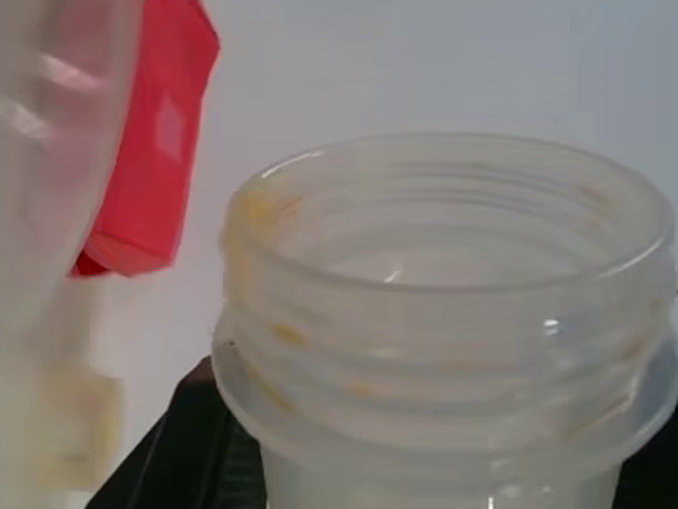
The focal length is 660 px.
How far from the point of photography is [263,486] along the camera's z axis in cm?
7.4

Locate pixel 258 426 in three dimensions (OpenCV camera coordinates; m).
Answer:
(-0.009, 0.018, 0.068)

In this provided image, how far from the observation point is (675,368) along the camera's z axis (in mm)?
72

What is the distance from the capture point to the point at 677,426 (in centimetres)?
6.9

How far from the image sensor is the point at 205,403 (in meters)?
0.070

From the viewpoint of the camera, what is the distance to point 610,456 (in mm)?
68

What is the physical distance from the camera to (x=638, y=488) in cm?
7.4

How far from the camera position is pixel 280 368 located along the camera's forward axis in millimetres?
68

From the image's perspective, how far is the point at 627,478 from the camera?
0.076m

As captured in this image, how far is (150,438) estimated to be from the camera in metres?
0.068
